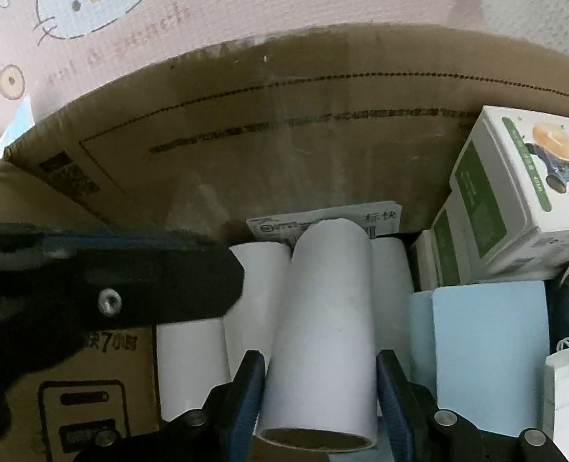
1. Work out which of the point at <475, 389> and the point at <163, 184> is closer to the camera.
point at <475, 389>
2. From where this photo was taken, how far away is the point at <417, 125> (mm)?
125
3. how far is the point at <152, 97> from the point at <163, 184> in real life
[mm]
55
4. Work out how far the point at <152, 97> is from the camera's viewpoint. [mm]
111
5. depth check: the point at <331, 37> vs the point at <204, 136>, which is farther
point at <204, 136>
